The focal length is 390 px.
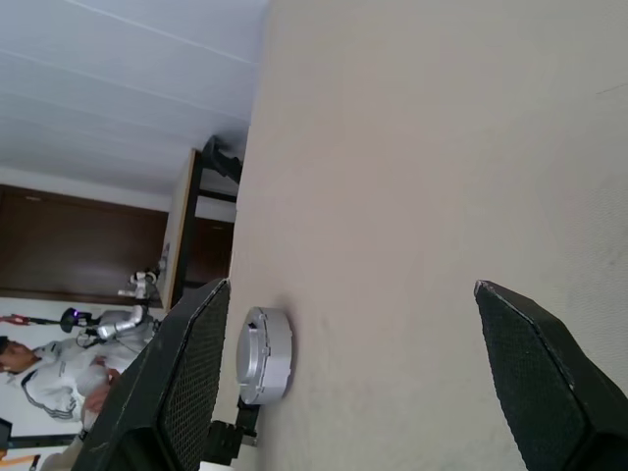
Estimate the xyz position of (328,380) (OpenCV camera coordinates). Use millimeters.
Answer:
(14, 114, 298)

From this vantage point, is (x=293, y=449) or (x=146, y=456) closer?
(x=146, y=456)

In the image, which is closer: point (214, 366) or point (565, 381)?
point (565, 381)

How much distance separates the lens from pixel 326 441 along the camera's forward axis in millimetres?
288

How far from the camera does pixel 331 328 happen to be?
0.308m

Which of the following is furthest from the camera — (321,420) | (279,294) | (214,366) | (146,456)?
(279,294)

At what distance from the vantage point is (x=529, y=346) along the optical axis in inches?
3.08

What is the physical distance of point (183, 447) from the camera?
0.069 m

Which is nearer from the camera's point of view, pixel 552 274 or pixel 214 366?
pixel 214 366

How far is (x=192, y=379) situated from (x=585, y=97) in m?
0.173

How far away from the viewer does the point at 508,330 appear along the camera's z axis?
0.087 metres

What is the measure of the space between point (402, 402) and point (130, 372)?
0.185 m

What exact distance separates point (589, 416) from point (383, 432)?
18.9cm

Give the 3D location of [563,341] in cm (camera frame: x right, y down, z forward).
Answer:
(4.9, 2.1, 7.4)

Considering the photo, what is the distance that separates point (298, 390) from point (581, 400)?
30.1 centimetres

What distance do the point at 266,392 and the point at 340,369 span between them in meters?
0.112

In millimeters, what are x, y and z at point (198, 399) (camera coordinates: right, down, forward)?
(-22, 34, 78)

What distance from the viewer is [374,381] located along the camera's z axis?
0.803 feet

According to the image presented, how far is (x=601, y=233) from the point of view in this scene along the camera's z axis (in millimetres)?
140

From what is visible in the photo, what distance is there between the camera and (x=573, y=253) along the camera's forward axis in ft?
0.481

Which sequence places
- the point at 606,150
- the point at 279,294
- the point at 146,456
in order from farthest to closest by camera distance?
the point at 279,294 → the point at 606,150 → the point at 146,456

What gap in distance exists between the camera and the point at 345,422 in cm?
26.8
